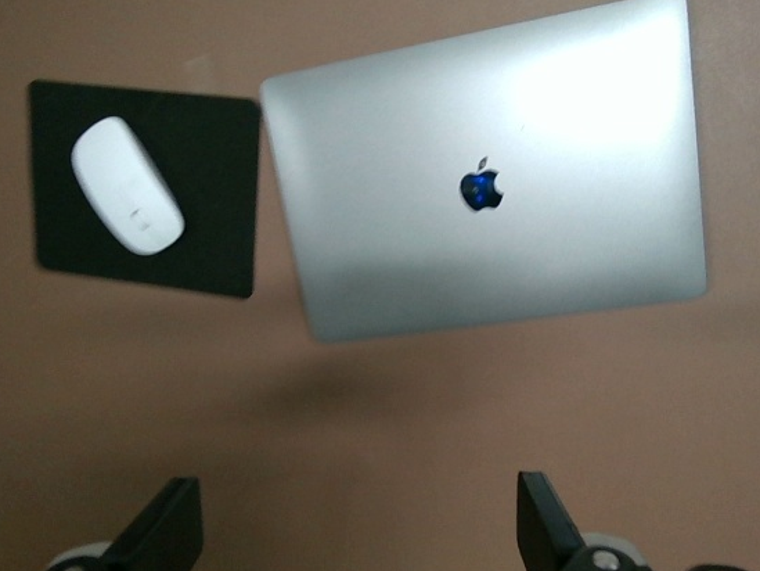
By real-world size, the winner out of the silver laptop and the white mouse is the silver laptop.
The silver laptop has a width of 20.8 centimeters.
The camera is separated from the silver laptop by 38.9 centimeters.
